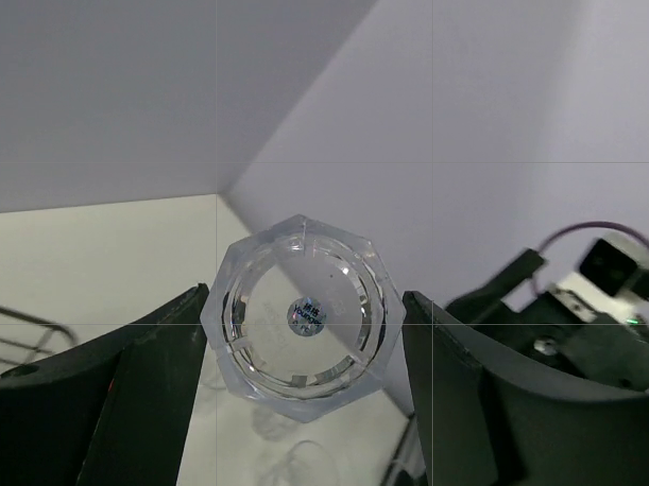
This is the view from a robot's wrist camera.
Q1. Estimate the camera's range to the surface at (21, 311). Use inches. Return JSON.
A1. {"answer_in": 20.6}

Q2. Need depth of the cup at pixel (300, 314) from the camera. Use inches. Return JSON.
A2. {"answer_in": 5.5}

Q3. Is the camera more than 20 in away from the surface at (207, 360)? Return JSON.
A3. {"answer": true}

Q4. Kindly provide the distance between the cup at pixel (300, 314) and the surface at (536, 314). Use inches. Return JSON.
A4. {"answer_in": 12.1}

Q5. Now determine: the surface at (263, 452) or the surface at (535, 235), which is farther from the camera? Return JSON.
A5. {"answer": "surface at (535, 235)"}

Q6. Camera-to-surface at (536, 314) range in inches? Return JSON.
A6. {"answer_in": 14.6}

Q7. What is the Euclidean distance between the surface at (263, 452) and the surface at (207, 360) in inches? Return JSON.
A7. {"answer_in": 6.6}

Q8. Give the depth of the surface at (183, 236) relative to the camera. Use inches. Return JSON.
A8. {"answer_in": 32.9}

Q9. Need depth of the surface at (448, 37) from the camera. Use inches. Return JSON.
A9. {"answer_in": 31.7}

